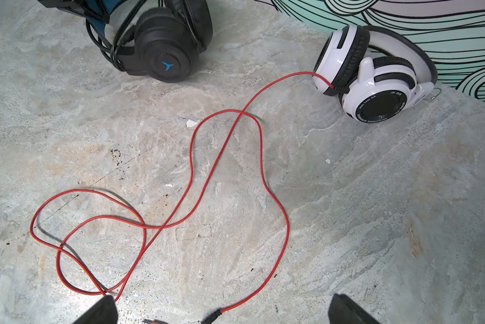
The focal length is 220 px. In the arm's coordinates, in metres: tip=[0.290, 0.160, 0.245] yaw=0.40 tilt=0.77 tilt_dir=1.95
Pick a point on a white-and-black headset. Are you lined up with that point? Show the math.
White-and-black headset: pixel (380, 86)
Where the gripper would land if it went straight down: (218, 270)
Gap right in the picture ≈ 0.234 m
Gap up in the picture ≈ 0.238 m
Picture right, in the arm's axes = (cos(yaw), sin(yaw)) = (cos(0.40), sin(0.40)) = (0.921, 0.389)
Picture up, in the arm's axes = (-sin(yaw), cos(yaw)) = (-0.389, 0.921)
Move = gap right × picture right + gap up × picture up = 0.234 × (0.921, 0.389) + 0.238 × (-0.389, 0.921) = (0.123, 0.310) m
Target = tip + move = (0.290, 0.160) + (0.123, 0.310) = (0.413, 0.470) m
Length of the move = √(0.123² + 0.310²) = 0.334 m
Lined up (within 0.02 m)? 0.334 ≥ 0.02, so no
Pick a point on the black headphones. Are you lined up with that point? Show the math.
Black headphones: pixel (170, 33)
Where the gripper would land if it went straight down: (218, 270)
Gap right in the picture ≈ -0.070 m
Gap up in the picture ≈ 0.314 m
Picture right, in the arm's axes = (cos(yaw), sin(yaw)) = (cos(0.40), sin(0.40)) = (0.921, 0.389)
Picture up, in the arm's axes = (-sin(yaw), cos(yaw)) = (-0.389, 0.921)
Move = gap right × picture right + gap up × picture up = -0.070 × (0.921, 0.389) + 0.314 × (-0.389, 0.921) = (-0.187, 0.262) m
Target = tip + move = (0.290, 0.160) + (-0.187, 0.262) = (0.103, 0.422) m
Length of the move = √((-0.187)² + 0.262²) = 0.322 m
Lined up (within 0.02 m)? 0.322 ≥ 0.02, so no
